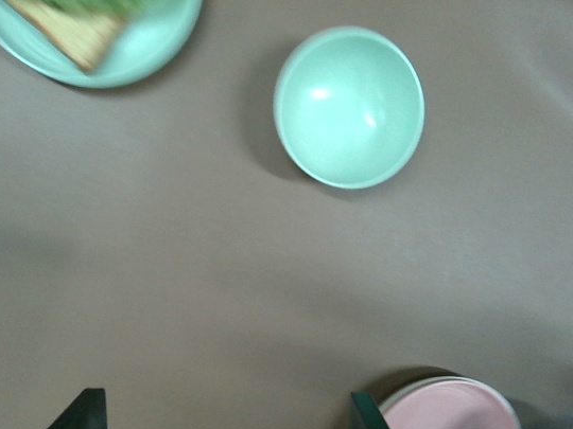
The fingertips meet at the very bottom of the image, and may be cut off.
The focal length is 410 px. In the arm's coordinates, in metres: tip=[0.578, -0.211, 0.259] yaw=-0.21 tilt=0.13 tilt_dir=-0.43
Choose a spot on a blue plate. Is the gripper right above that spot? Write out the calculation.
Blue plate: pixel (152, 39)
Going straight down, the gripper lands at: (212, 291)
Error right in the picture ~ -0.048 m
Error up in the picture ~ 0.238 m
Picture right, in the arm's axes = (cos(yaw), sin(yaw)) = (cos(-0.21), sin(-0.21)) = (0.978, -0.208)
Picture up, in the arm's axes = (-sin(yaw), cos(yaw)) = (0.208, 0.978)
Move = error right * picture right + error up * picture up = -0.048 * (0.978, -0.208) + 0.238 * (0.208, 0.978) = (0.003, 0.243) m
Goal = tip + move = (0.578, -0.211) + (0.003, 0.243) = (0.581, 0.032) m
Length of the move = sqrt(0.003**2 + 0.243**2) = 0.243 m
Lined up (within 0.02 m)? 0.243 >= 0.02, so no
